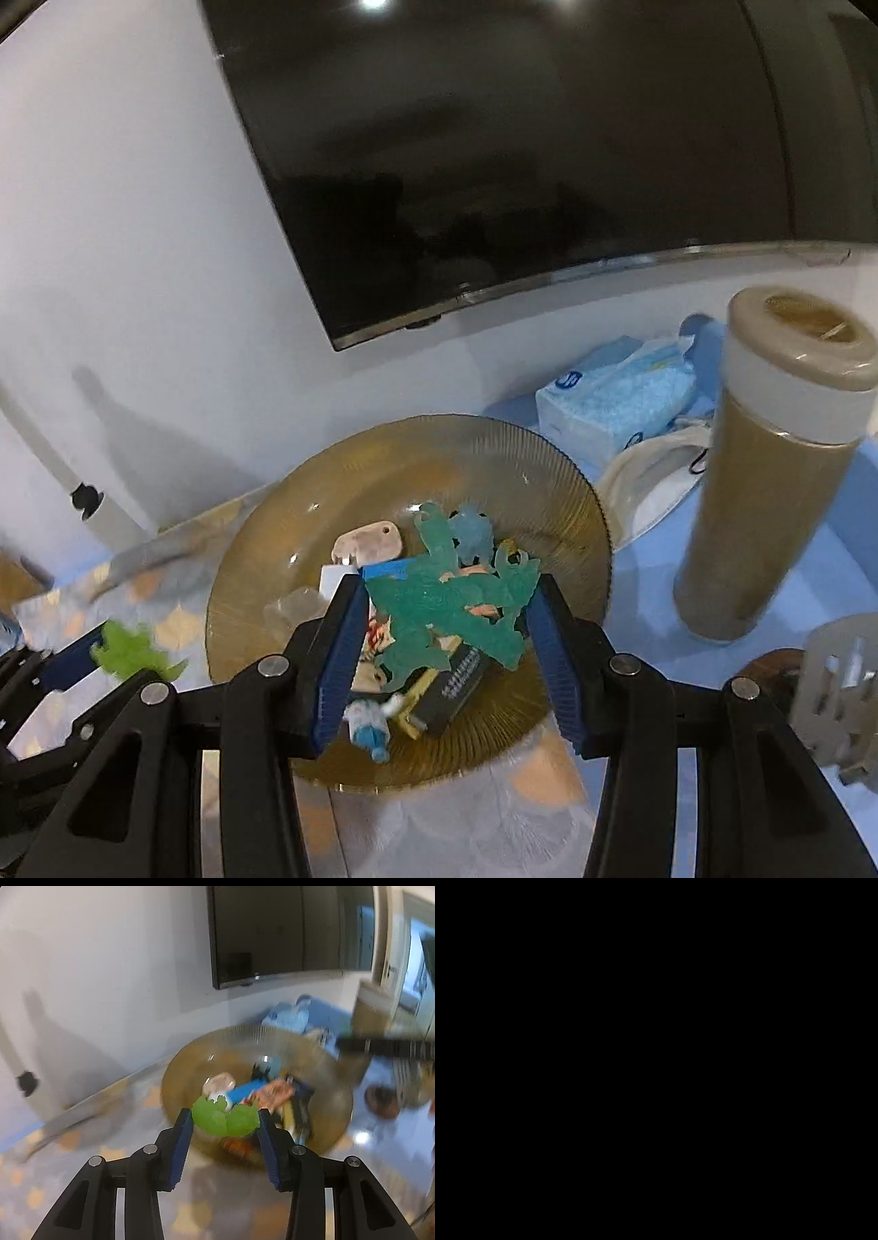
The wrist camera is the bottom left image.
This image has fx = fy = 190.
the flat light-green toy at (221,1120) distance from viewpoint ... 0.112 m
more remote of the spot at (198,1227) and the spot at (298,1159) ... the spot at (198,1227)
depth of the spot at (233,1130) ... 0.109 m
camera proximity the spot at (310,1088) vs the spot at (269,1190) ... the spot at (269,1190)
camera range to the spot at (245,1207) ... 0.177 m
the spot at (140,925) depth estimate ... 0.238 m
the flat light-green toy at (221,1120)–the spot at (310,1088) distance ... 0.240 m
